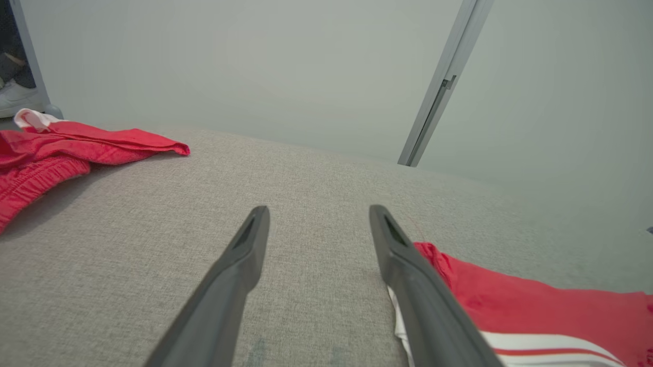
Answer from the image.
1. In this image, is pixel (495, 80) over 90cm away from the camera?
no
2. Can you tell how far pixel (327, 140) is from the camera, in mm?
around 724mm
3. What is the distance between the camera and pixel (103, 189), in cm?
around 23.6cm
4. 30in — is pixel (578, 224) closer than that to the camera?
yes
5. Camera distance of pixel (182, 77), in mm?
around 637mm
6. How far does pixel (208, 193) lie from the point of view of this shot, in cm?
around 25.6cm
